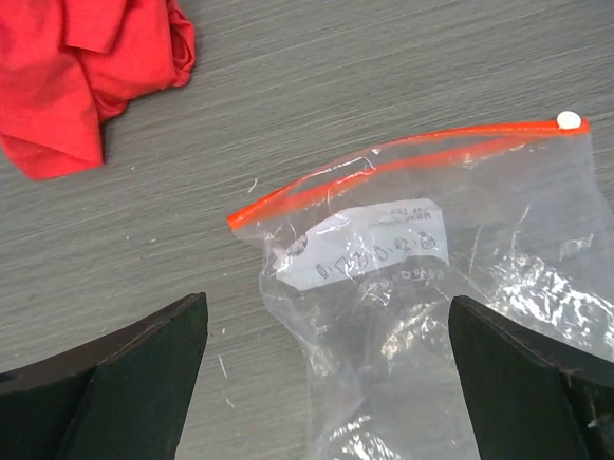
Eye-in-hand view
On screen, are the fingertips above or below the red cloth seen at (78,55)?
below
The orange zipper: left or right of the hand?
right
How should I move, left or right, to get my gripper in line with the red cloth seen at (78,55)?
left
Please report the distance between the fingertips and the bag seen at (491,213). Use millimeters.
197
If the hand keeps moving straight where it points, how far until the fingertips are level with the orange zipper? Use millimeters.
181
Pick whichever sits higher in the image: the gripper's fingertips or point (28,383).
the gripper's fingertips
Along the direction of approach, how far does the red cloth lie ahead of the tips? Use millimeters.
214
